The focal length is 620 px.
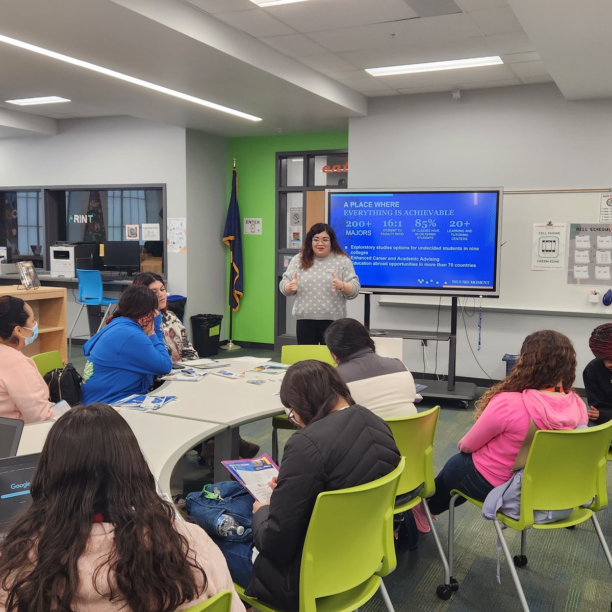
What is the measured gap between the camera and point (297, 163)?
766 cm

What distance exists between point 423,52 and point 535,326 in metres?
2.71

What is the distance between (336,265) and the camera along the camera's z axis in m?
4.56

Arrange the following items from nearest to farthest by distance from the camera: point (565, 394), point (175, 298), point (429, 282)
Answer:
1. point (565, 394)
2. point (429, 282)
3. point (175, 298)

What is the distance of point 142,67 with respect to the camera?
4.45 metres

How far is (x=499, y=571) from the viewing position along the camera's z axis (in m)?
2.41

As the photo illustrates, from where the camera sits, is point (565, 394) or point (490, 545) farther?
point (490, 545)

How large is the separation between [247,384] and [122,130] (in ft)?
17.2

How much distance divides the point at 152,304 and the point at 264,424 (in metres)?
1.92

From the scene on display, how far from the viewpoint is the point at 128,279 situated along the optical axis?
24.8 ft

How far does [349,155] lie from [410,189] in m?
1.13

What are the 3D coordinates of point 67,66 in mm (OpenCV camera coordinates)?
(-1744, -1747, 4543)

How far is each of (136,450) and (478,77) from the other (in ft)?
16.4

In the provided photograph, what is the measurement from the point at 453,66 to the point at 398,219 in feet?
4.36

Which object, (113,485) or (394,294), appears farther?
(394,294)

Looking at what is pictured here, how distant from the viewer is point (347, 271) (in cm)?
458

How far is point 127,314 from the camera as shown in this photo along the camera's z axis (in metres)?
3.20

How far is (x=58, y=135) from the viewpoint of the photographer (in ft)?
26.2

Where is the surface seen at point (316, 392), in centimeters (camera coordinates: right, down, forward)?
(4, 28, 199)

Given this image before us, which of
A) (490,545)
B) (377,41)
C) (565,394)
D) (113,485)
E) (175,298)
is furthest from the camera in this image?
(175,298)

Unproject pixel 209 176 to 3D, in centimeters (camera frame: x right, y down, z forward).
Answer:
(-118, -158, 759)

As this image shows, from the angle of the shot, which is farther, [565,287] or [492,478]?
[565,287]

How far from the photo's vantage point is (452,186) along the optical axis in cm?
556
